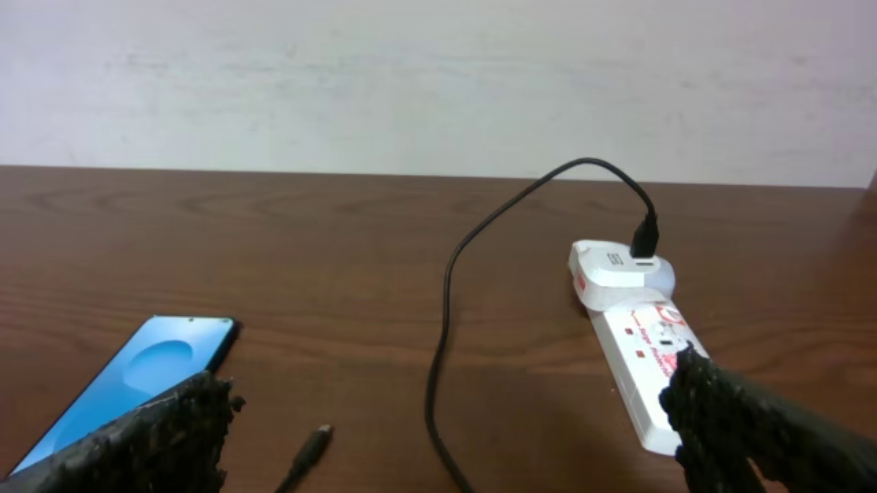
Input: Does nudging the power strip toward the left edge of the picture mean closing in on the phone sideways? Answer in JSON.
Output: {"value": "yes"}
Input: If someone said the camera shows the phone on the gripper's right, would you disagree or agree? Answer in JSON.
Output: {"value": "disagree"}
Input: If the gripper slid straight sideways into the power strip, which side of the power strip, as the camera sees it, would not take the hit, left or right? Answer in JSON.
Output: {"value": "right"}
